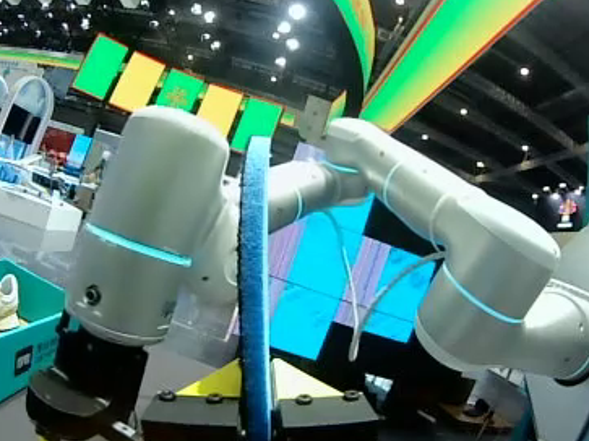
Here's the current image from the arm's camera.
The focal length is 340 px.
> Looking at this photo, is the spot at pixel (206,349) farther from the camera than the spot at pixel (67,83)?
Nope.
> Looking at this photo, is the spot at pixel (534,206) farther from the camera than the spot at pixel (382,237)?
Yep.
> Looking at this photo, is the spot at pixel (395,312) farther from the camera than the spot at pixel (203,99)?
Nope.
> Any idea how far the spot at pixel (203,99) is from the spot at pixel (395,312) in metres? Digits only.
5.68
> Need depth of the spot at pixel (54,247) from the camera. Answer in metres. Digits only.
3.90
> distance the spot at pixel (54,247) and the spot at pixel (67,83)
Answer in metres. Digits only.
4.10
> Length of the straight line joining the spot at pixel (206,349) and the spot at pixel (382,237) in metres? Digits only.
2.00
